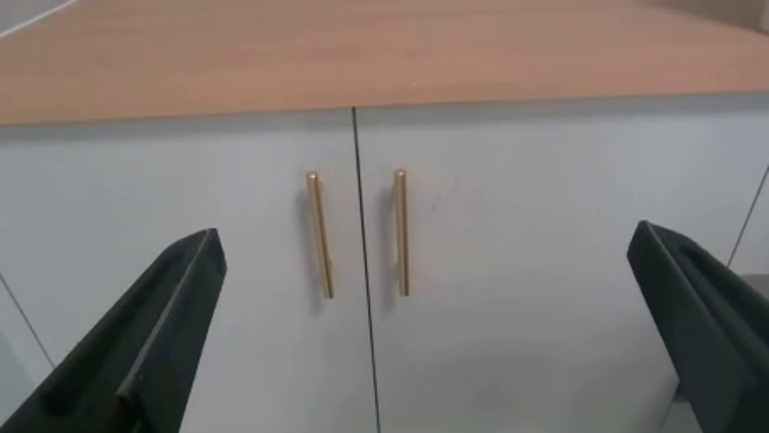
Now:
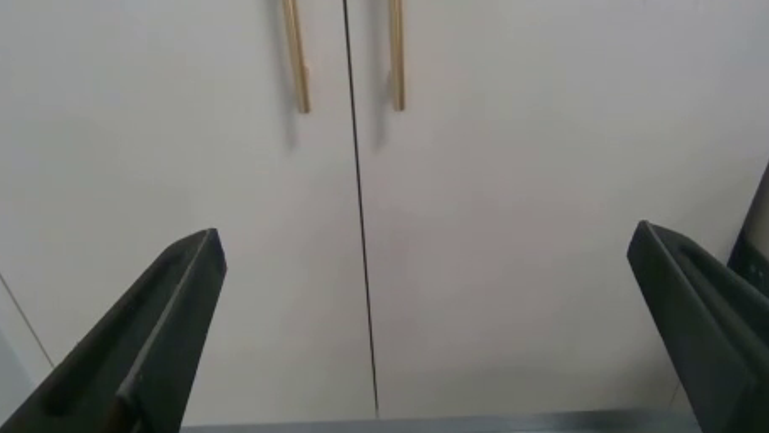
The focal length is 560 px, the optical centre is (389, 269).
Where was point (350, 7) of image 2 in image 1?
[366, 222]
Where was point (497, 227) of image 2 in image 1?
[485, 363]
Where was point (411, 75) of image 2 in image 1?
[414, 264]
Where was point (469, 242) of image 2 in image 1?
[462, 373]
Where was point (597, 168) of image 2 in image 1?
[567, 322]
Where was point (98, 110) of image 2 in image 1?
hidden
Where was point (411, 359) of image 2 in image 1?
out of view
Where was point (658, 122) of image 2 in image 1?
[616, 292]
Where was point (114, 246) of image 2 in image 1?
hidden
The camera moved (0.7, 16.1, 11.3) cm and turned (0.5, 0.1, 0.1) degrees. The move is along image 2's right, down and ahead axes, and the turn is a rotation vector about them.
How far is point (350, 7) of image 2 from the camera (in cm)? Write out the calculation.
In image 1: (366, 222)
Lens distortion: small
Corrected for the turn = (366, 222) rotated by (-0.5, -0.1, -0.1) degrees = (365, 227)
Parallax in y = 227 - 7 = 220 px
Pixels from centre = 227 - 269 = -42 px
Depth = (focal length * move down - pixels from centre * move ahead) / parallax = (560 * 16.1 - (-42) * 11.3) / 220 = (9016 - (-474.6)) / 220 = 9490.6 / 220 = 43.1 cm
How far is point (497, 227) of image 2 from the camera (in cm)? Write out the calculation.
In image 1: (485, 363)
Lens distortion: small
Corrected for the turn = (485, 363) rotated by (-0.5, -0.1, -0.1) degrees = (484, 368)
Parallax in y = 368 - 227 = 141 px
Pixels from centre = 368 - 269 = 99 px
Depth = (focal length * move down - pixels from centre * move ahead) / parallax = (560 * 16.1 - 99 * 11.3) / 141 = (9016 - 1118.7) / 141 = 7897.3 / 141 = 56.0 cm
